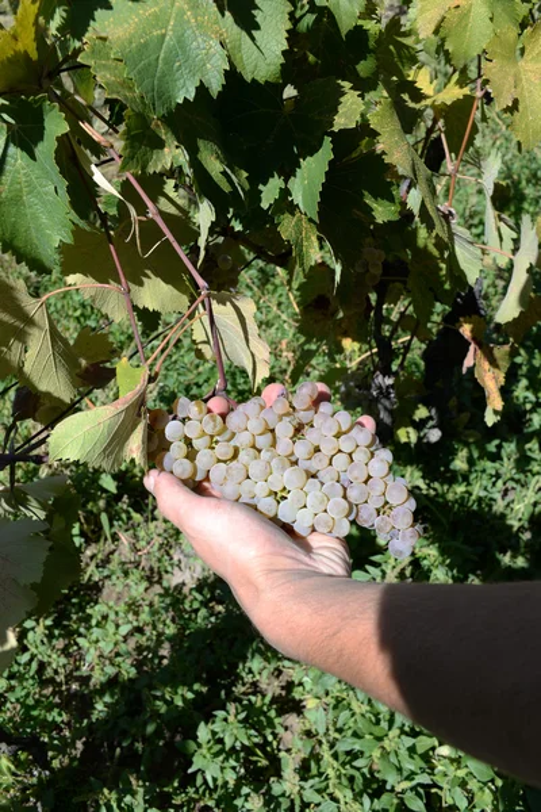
Input: Checking: how far is point (526, 529) from my camera right now, in mm?
Output: 1374 mm.
Input: distance from camera to the green leaf at (520, 275), in mm?
Output: 1020 mm.
Input: I want to know how far the bunch of white grapes at (294, 463) is from the camera. I need it in mm.
Output: 798 mm.
